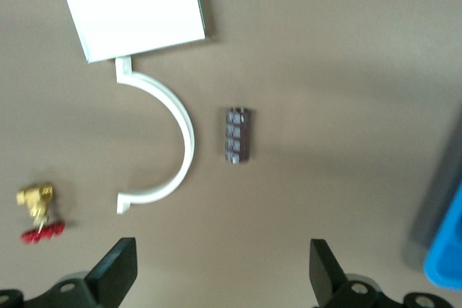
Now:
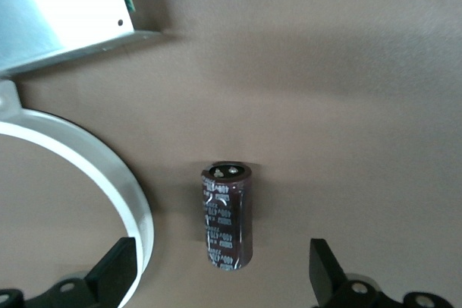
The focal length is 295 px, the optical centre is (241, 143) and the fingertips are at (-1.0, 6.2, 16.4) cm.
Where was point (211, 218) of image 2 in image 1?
[229, 133]
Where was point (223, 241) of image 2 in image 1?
[235, 147]
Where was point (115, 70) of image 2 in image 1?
[184, 55]
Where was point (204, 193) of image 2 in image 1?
[227, 119]
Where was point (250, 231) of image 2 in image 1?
[249, 144]
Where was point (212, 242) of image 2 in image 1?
[228, 147]
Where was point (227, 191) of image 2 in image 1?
[239, 119]
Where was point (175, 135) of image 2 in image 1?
[211, 90]
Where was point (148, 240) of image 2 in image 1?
[192, 148]
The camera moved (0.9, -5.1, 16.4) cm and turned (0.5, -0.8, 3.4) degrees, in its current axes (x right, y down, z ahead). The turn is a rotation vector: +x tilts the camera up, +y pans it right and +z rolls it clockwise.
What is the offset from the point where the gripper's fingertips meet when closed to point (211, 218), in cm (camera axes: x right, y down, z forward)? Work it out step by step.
Same point in image 1: (229, 133)
Lens distortion: small
Without the rotation = (229, 133) rotated by (-0.5, 0.8, -3.4) degrees = (233, 136)
Disparity in y = 136 - 218 = -82 px
Pixels from centre = 136 - 143 = -7 px
Depth = (focal length · move down - pixels from centre · move ahead) / disparity = (295 · (-5.1) - (-7) · 16.4) / (-82) = (-1504.5 - (-114.8)) / (-82) = -1389.7 / (-82) = 16.9 cm
Right of the camera = (x - centre x) · depth / focal length = (211 - 241) · 16.9 / 295 = -1.7 cm
Down from the camera = (y - centre y) · depth / focal length = (218 - 143) · 16.9 / 295 = 4.3 cm
From the fingertips = (right, down, depth) - fingertips = (-1.7, 4.3, 16.9) - (-1.0, 6.2, 16.4) = (-0.7, -1.9, 0.5) cm
Between the fingers? no
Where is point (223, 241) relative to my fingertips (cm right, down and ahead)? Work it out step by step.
Same point in image 1: (235, 147)
Lens distortion: small
Without the rotation = (235, 147) rotated by (-0.5, 0.8, -3.4) degrees = (239, 150)
Disparity in y = 150 - 241 = -91 px
Pixels from centre = 150 - 143 = 7 px
Depth = (focal length · move down - pixels from centre · move ahead) / disparity = (295 · (-5.1) - 7 · 16.4) / (-91) = (-1504.5 - 114.8) / (-91) = -1619.3 / (-91) = 17.8 cm
Right of the camera = (x - centre x) · depth / focal length = (223 - 241) · 17.8 / 295 = -1.1 cm
Down from the camera = (y - centre y) · depth / focal length = (241 - 143) · 17.8 / 295 = 5.9 cm
From the fingertips = (right, down, depth) - fingertips = (-1.1, 5.9, 17.8) - (-1.0, 6.2, 16.4) = (-0.1, -0.3, 1.4) cm
Between the fingers? maybe
